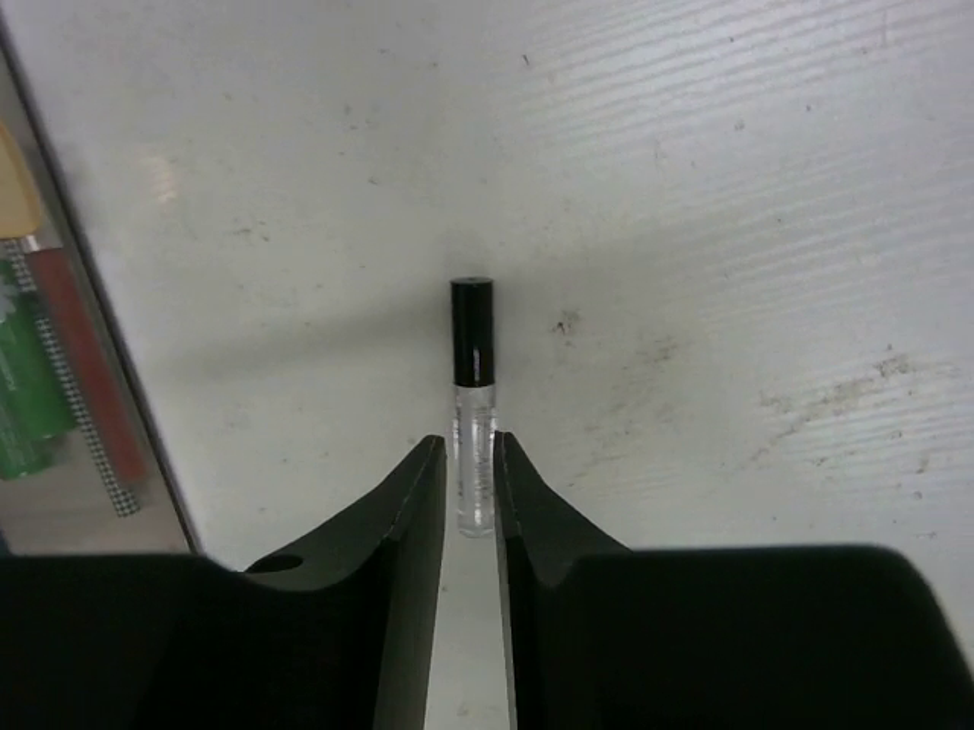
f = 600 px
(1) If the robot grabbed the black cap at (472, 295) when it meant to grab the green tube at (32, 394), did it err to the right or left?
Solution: Right.
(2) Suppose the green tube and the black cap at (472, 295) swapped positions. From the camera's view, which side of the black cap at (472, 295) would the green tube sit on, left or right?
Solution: Right.
